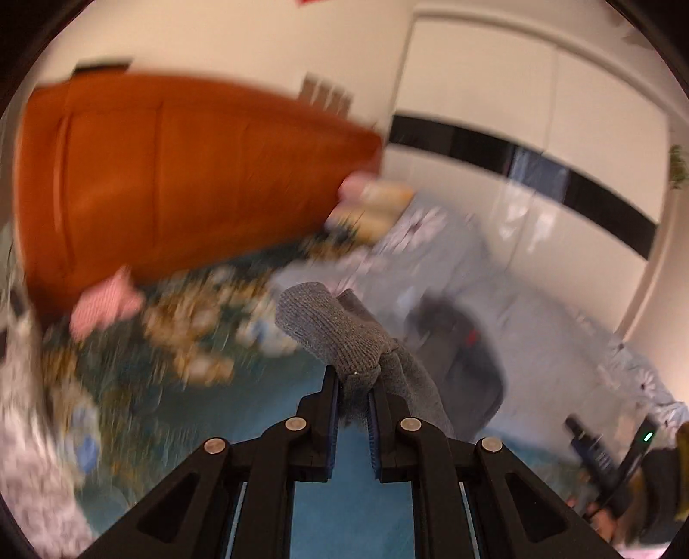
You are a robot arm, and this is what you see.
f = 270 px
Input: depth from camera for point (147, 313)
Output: Approx. 50.4 centimeters.
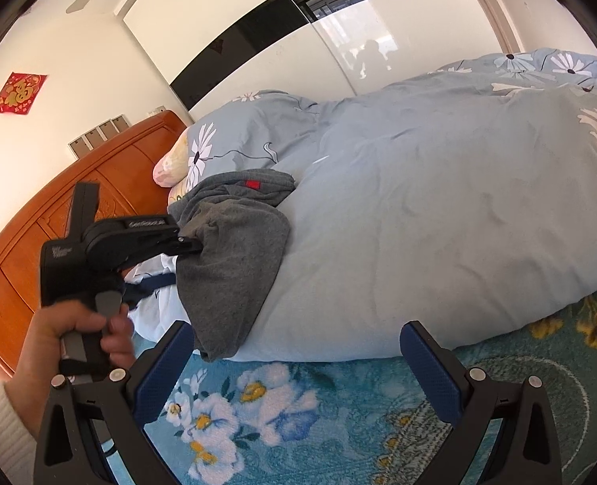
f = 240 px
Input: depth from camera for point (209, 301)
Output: Approx. 19.3 centimeters.
